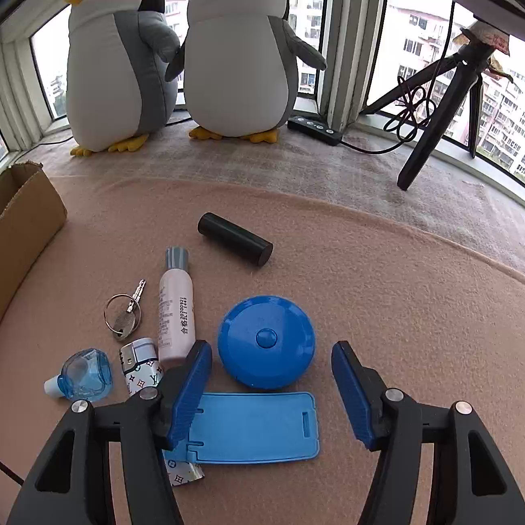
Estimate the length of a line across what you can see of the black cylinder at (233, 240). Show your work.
Real size: about 1.6 cm
Edges: (229, 249), (240, 226)
Size in pixels = sqrt((240 - 229)^2 + (249 - 226)^2) = 25 px
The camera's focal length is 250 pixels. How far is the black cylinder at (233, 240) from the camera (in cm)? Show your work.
Distance from the camera = focal length * real size / size in pixels = 250 * 1.6 / 25 = 16.0 cm
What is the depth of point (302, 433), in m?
0.105
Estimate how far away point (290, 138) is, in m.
0.253
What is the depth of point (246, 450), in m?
0.096
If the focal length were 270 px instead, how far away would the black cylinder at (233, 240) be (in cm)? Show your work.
Distance from the camera = focal length * real size / size in pixels = 270 * 1.6 / 25 = 17.3 cm
